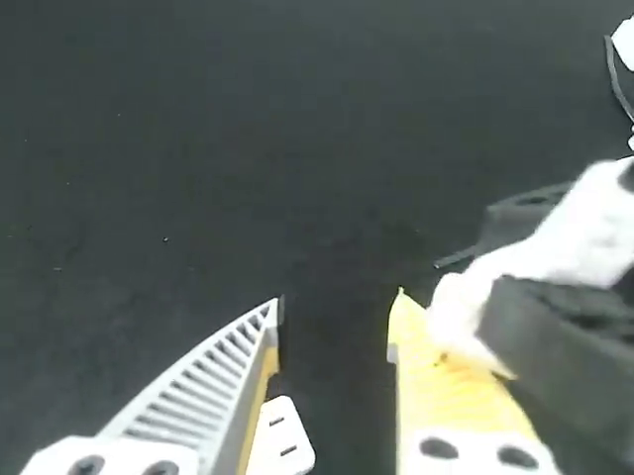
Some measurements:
the depth at the point at (433,58)? Give it in centimetres. Return JSON.
=> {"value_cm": 45.0}
Quick one: depth of the point at (54,78)? Give it in centimetres. Return JSON.
=> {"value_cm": 36.2}
What depth would a depth sensor at the camera report for the point at (68,36)? Give it in centimetres. Return JSON.
=> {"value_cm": 40.3}
camera to the point at (187,104) longer than camera to the point at (484,359)? Return JSON.
=> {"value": true}
